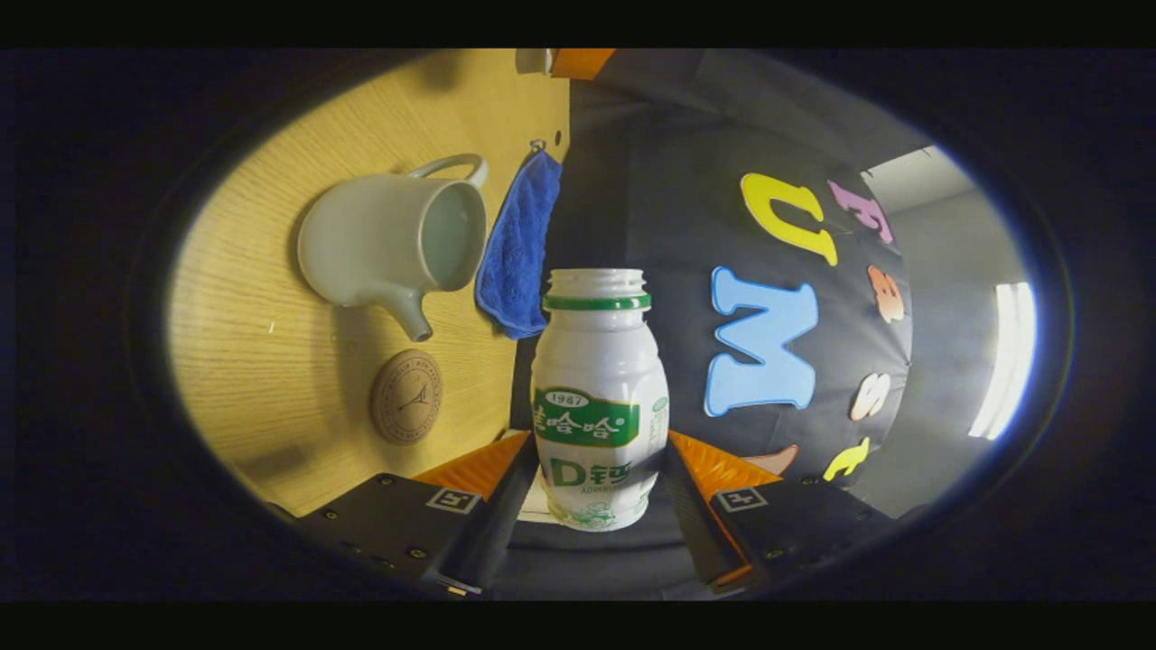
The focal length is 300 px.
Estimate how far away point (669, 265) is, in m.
0.55
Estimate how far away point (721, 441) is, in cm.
48.6
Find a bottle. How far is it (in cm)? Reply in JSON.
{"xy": [600, 395], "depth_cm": 10.0}
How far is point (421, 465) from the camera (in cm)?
23.7
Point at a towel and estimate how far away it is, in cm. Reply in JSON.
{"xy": [508, 287], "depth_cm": 37.4}
